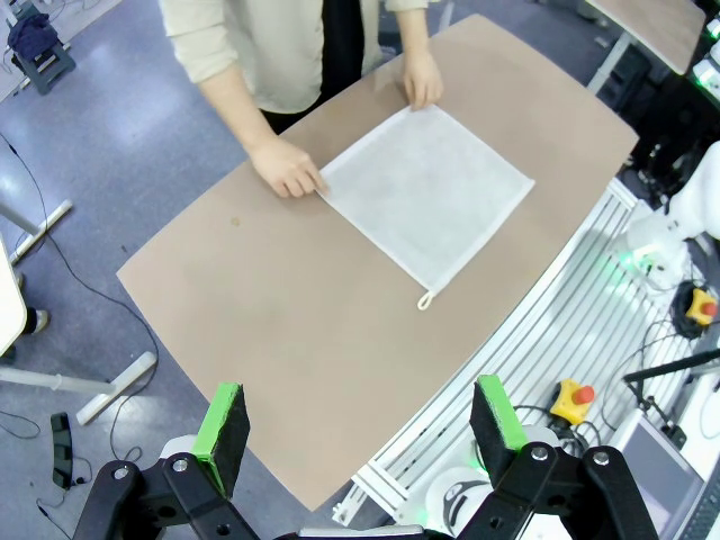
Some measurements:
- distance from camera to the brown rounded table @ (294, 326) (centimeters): 71.9
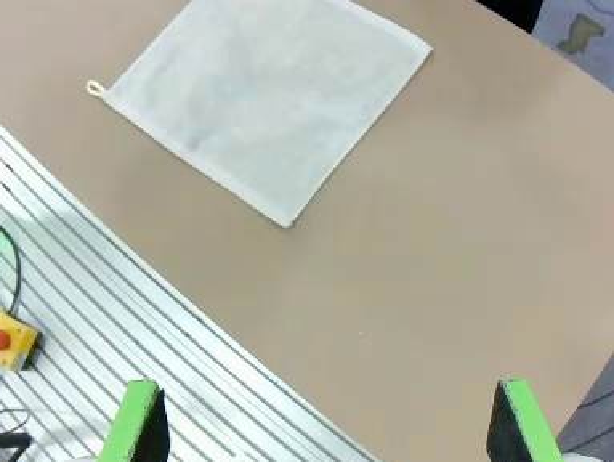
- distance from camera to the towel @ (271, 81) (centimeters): 79.7
